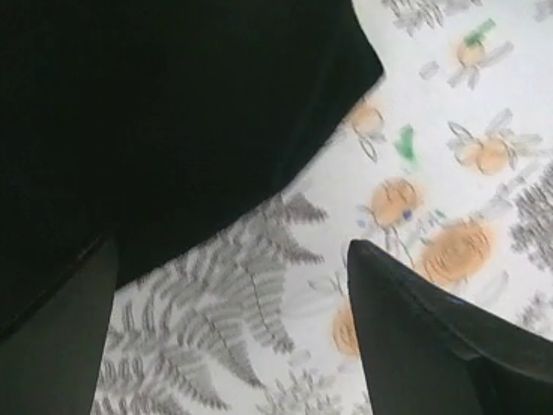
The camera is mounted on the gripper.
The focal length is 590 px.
Operator: Kindly provide the distance between point (x=14, y=155) and point (x=505, y=53). (in millimeters)
Robot: around 158 mm
Operator: Kindly provide the distance between point (x=77, y=244) and point (x=193, y=298). (in millimeters)
Robot: around 50 mm
Operator: Kindly provide the distance between point (x=39, y=182) and point (x=427, y=143). (in millimeters)
Robot: around 128 mm
Operator: Work out whether point (x=77, y=244) or point (x=193, y=298) is the more distant one.
Robot: point (x=193, y=298)
Operator: Of point (x=39, y=182) and point (x=427, y=143), which is a longer way from the camera?
Robot: point (x=427, y=143)
Operator: Say which is nearer to the lens: point (x=14, y=155) or point (x=496, y=394).
Robot: point (x=496, y=394)
